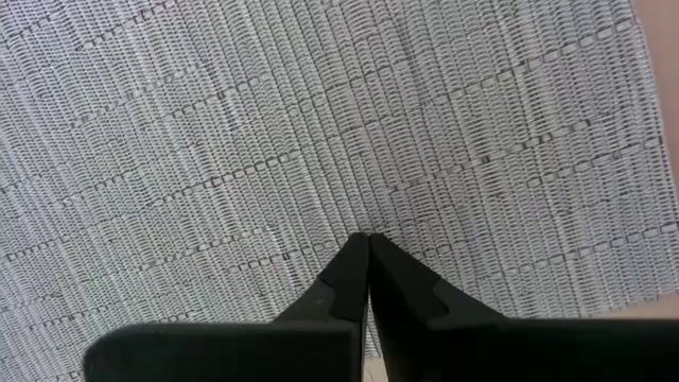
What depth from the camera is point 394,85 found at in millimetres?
97

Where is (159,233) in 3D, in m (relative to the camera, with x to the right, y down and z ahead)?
(-0.059, 0.014, 0.113)

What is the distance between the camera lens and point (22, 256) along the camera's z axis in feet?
0.405

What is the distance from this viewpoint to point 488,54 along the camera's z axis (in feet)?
0.305

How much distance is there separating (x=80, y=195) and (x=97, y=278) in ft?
0.098

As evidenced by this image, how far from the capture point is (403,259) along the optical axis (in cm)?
8.5

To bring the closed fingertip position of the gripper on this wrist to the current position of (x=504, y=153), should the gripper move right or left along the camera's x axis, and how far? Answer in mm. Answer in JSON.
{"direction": "right", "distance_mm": 37}

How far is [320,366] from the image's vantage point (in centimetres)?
3.6

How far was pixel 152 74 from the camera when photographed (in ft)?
0.346

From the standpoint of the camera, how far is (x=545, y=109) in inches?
3.71

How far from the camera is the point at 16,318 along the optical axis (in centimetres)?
13.2

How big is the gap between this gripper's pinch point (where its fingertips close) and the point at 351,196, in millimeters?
20

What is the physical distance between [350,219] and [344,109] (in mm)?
32

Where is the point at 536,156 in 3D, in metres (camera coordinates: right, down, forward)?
(0.056, -0.010, 0.097)

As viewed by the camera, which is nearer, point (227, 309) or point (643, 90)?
point (643, 90)

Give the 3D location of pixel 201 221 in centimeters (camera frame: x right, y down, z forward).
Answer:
(-4.4, 0.9, 11.0)

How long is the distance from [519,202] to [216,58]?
9.8 cm

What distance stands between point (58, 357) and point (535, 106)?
186 mm

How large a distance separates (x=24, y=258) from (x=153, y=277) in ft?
0.167

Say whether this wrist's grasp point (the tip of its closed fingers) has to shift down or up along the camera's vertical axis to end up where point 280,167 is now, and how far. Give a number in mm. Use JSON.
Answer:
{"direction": "up", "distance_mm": 26}

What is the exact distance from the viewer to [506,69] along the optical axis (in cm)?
9.3

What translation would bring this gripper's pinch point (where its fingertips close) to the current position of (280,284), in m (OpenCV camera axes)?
(-0.029, 0.011, 0.002)

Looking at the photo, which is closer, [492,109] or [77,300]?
[492,109]
